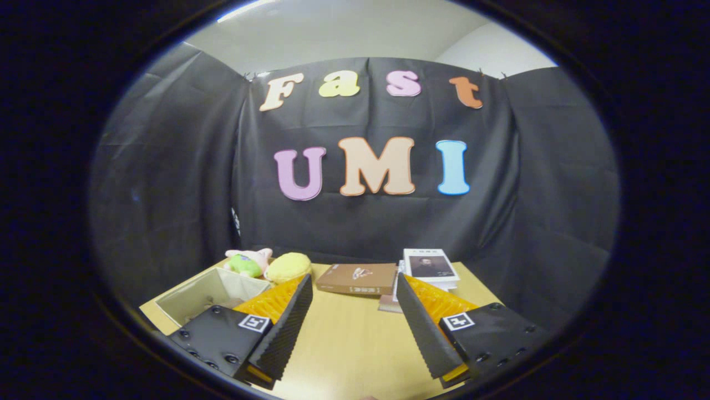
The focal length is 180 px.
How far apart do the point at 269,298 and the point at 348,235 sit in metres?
0.80

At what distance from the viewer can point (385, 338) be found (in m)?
0.33

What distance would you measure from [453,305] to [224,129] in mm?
1225

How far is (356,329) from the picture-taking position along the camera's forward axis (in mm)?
373

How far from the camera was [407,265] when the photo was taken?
1.800 feet

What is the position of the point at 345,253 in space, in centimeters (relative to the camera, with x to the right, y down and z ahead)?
(-7.2, 27.1, 91.0)

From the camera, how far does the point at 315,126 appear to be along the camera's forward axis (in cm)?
83.0

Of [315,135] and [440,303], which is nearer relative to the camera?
[440,303]

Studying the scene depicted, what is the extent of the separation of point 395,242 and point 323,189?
462 millimetres

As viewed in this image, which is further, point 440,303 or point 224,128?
point 224,128

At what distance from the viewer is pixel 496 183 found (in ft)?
2.37

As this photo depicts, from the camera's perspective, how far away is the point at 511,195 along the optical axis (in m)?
0.72

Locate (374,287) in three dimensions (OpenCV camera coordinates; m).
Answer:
(0.043, 0.276, 0.497)

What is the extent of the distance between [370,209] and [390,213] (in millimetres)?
97

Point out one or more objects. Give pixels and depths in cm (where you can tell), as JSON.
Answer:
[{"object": "white book", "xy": [430, 266], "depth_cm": 53.4}, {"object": "storage box", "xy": [194, 297]}, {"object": "wooden table", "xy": [349, 344]}, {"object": "brown book", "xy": [358, 278], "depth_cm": 55.8}]

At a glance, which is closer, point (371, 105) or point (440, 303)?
point (440, 303)

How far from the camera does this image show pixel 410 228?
84.9 centimetres

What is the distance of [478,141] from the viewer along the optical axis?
73.1cm
